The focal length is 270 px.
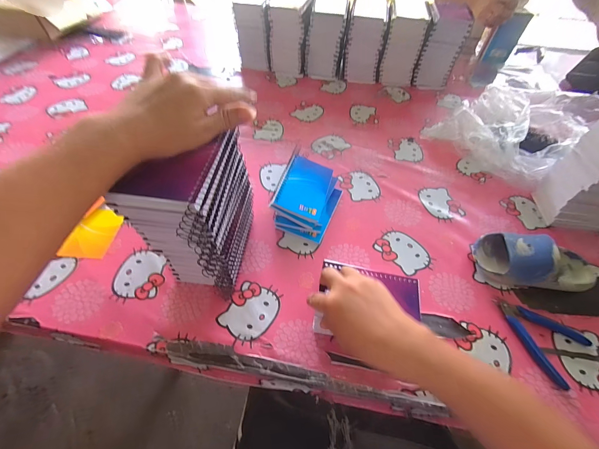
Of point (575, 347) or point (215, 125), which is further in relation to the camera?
point (575, 347)

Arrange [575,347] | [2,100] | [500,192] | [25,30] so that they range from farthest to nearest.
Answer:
[25,30] → [2,100] → [500,192] → [575,347]

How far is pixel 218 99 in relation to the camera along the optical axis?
0.261 metres

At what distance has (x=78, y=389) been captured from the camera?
103.0cm

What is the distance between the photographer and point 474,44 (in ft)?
3.018

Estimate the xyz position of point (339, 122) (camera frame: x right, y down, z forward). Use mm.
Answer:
(99, -251, 656)

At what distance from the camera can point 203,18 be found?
3.436ft

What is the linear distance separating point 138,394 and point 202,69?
118.9 centimetres

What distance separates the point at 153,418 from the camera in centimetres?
100.0

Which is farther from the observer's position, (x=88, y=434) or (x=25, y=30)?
(x=88, y=434)

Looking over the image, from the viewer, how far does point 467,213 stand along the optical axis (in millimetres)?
508

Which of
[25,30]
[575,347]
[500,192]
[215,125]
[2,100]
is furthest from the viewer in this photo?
[25,30]

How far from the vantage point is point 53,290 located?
0.388 meters

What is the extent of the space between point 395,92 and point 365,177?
364mm

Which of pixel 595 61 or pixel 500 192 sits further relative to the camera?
pixel 595 61

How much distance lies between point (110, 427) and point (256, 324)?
3.508ft

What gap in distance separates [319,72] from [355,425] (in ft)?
2.716

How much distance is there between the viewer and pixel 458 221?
0.491 m

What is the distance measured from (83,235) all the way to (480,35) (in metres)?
1.248

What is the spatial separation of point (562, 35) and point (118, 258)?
2084 mm

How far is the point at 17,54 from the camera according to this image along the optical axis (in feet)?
2.641

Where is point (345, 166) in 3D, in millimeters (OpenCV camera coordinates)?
(98, -124, 568)

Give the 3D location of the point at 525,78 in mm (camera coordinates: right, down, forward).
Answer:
(726, -470, 859)
